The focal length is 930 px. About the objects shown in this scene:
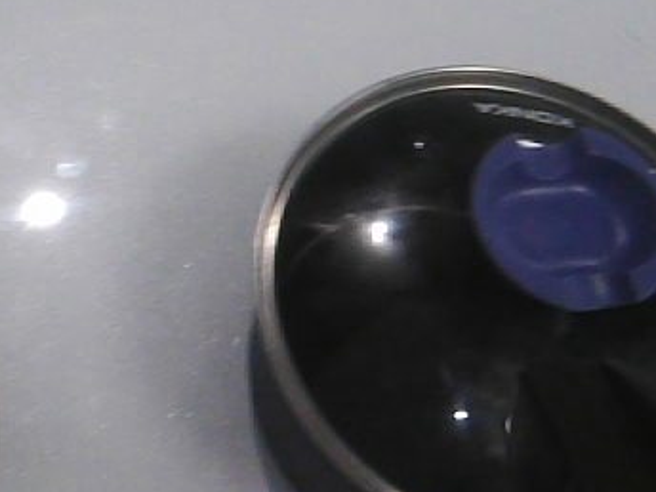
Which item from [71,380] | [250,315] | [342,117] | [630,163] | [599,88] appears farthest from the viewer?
[599,88]

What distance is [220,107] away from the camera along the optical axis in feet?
1.453

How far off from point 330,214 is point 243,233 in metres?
0.101

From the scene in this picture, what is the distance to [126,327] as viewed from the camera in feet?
1.265

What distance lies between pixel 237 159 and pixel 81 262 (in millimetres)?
87

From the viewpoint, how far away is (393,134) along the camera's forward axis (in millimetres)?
341

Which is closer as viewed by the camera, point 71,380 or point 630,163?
point 630,163

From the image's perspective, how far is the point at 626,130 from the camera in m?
0.361

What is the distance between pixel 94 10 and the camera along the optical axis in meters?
0.456

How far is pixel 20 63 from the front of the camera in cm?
43.4

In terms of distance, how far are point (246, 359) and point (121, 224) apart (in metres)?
0.082

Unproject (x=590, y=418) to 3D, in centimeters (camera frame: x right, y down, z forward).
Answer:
(2.7, 1.8, 10.0)

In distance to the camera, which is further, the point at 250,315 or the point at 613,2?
the point at 613,2

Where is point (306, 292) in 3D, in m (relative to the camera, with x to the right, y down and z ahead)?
(-0.007, 0.015, 0.309)

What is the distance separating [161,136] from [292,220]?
0.134 metres

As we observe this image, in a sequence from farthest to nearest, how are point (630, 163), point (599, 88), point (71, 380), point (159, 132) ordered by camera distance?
point (599, 88), point (159, 132), point (71, 380), point (630, 163)

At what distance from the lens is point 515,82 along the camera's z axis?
36.4cm

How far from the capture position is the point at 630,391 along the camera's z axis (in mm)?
102

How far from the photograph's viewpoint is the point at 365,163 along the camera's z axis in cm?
33.3

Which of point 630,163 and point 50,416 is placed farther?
point 50,416

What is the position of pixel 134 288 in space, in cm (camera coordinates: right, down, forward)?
(-8.2, 1.8, 39.4)

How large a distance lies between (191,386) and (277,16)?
201 mm

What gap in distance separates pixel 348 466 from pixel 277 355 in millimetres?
39
